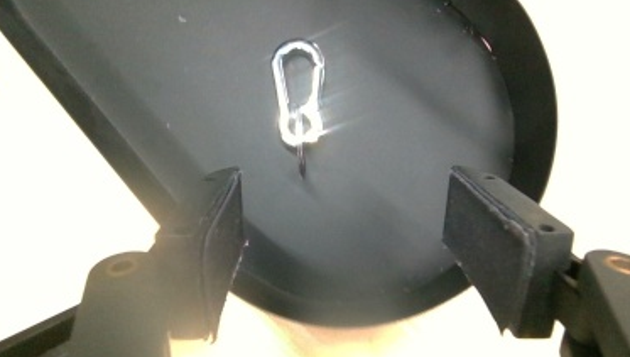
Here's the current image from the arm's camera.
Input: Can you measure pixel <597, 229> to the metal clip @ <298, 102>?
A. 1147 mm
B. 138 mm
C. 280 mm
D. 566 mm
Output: B
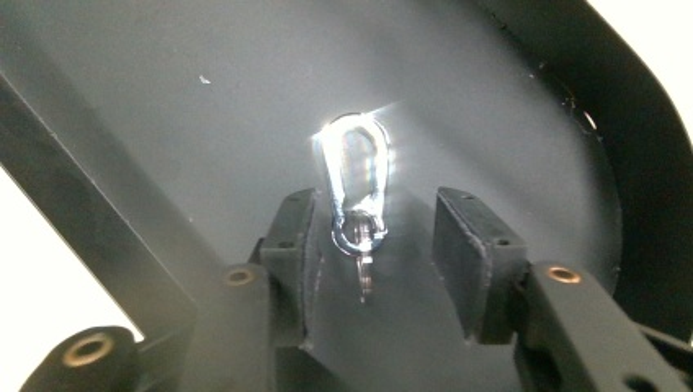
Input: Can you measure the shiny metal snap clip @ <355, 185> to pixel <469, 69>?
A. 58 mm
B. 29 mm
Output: A
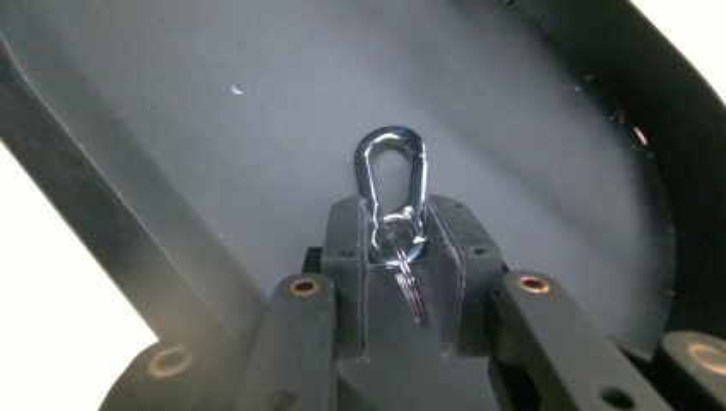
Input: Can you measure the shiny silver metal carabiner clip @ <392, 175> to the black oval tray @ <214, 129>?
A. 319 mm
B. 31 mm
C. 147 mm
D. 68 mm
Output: D
